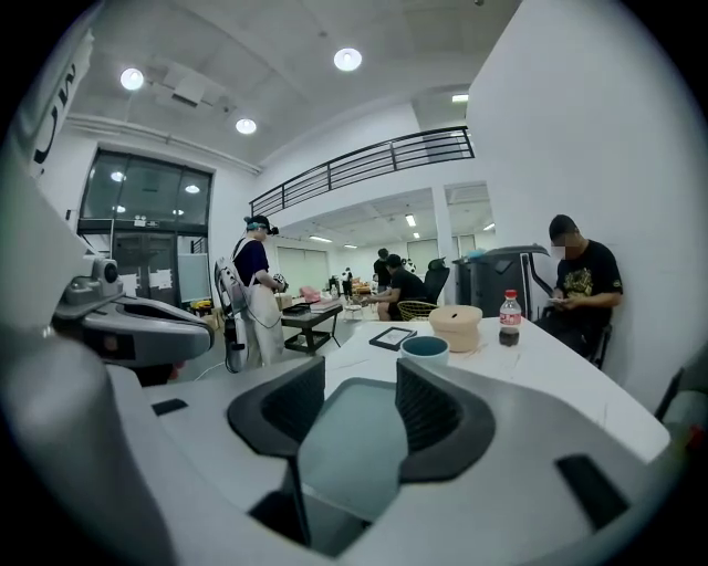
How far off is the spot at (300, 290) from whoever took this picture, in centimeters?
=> About 712.0 centimeters.
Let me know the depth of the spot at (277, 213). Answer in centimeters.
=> About 439.7 centimeters.
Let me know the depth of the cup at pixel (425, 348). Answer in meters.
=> About 0.277 meters.
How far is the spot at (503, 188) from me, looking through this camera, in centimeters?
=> About 164.0 centimeters.
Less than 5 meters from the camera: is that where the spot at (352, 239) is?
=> No.
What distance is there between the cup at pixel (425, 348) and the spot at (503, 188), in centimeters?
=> About 264.0 centimeters.
